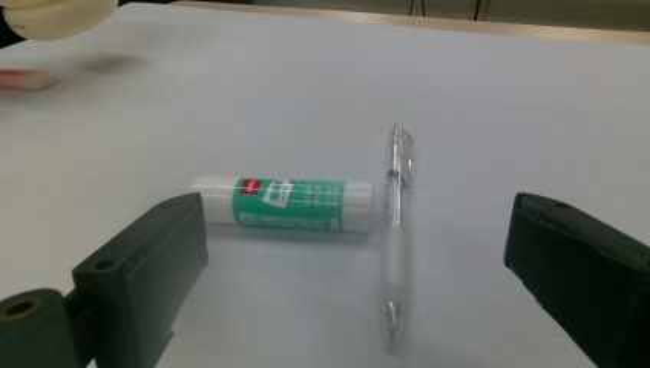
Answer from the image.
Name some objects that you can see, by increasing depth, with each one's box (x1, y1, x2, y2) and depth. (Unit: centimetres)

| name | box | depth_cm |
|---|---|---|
| clear plastic pen | [382, 124, 412, 347] | 16.8 |
| cream rounded object | [192, 176, 373, 233] | 17.2 |
| pink object | [0, 69, 55, 90] | 34.4 |

